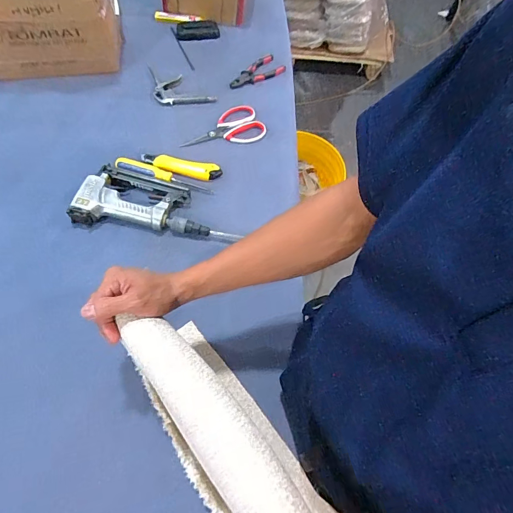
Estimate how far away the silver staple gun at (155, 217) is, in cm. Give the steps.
Opposite edges: (67, 215), (207, 227)
Physical size across the line of sight ≈ 26.7 cm
Apparent size = √((207 - 67)² + (227 - 215)²) = 141 px
Focal length ≈ 360 px
Distance from the camera = focal length · physical size / apparent size = 360 · 26.7 / 141 = 68.2 cm
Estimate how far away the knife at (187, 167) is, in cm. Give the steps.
Opposite edges: (142, 160), (222, 174)
Physical size across the line of sight ≈ 16.6 cm
Apparent size = √((222 - 142)² + (174 - 160)²) = 81 px
Distance from the camera = focal length · physical size / apparent size = 360 · 16.6 / 81 = 73.8 cm
